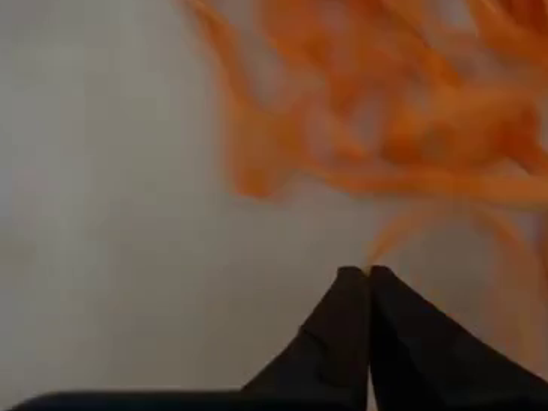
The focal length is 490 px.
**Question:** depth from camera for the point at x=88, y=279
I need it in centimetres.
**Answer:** 14 cm

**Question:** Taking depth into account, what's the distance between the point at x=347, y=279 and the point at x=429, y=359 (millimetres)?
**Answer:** 34 mm

